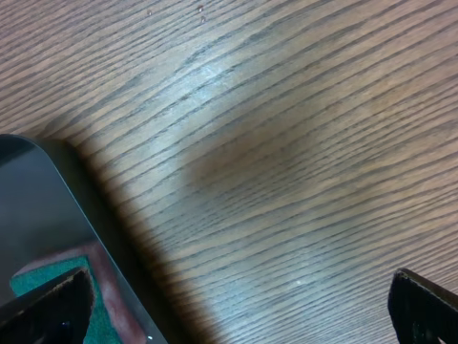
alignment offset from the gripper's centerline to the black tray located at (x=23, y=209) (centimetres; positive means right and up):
[-15, -4]
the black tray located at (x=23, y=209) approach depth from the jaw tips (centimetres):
11
